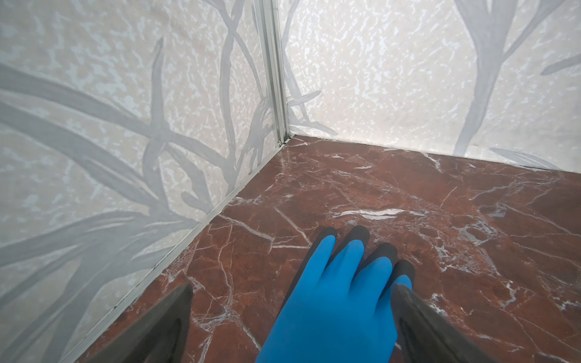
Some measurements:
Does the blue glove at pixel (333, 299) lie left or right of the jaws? right
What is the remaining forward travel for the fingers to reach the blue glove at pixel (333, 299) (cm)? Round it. 6
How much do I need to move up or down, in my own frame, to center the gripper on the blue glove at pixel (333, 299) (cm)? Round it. 8 down
